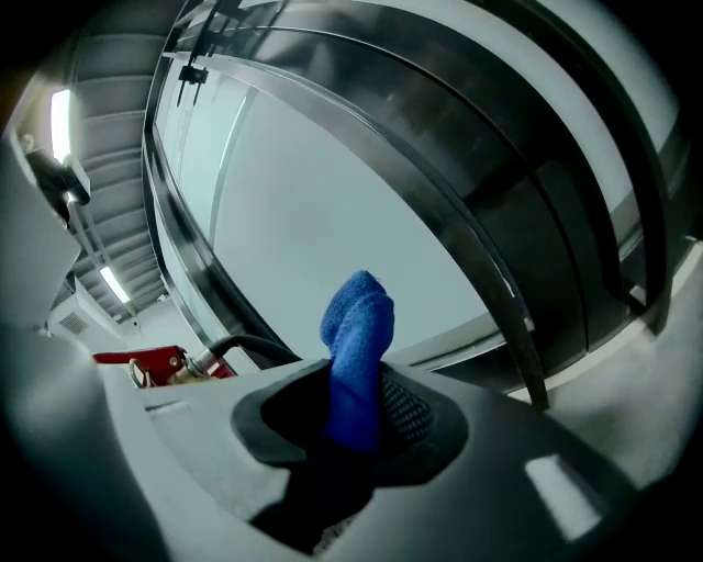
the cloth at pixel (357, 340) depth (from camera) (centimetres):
9
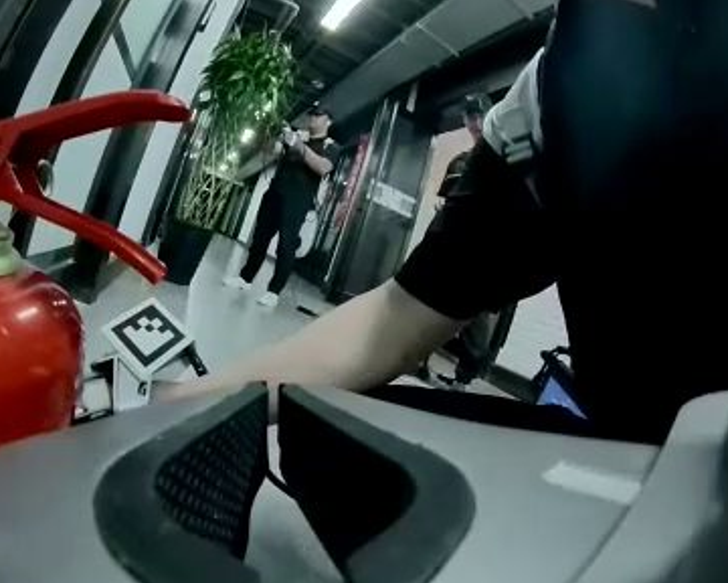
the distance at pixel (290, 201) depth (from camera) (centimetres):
219
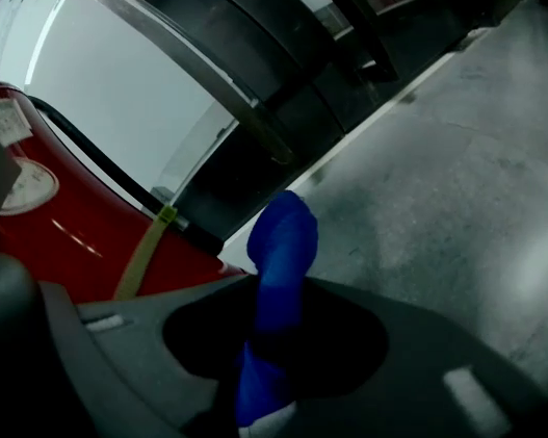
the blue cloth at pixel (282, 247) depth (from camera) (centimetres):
10
